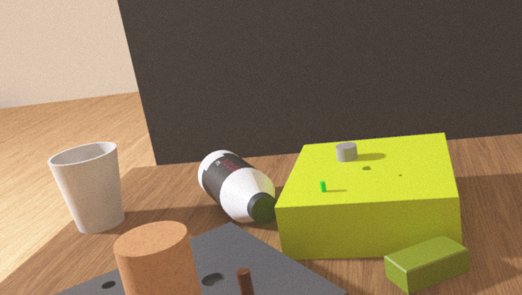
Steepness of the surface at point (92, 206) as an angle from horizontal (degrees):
82 deg
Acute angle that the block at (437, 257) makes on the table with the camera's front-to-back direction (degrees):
72 deg
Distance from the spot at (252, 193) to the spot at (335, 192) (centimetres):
9.6 centimeters
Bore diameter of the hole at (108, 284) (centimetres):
1.2 centimeters
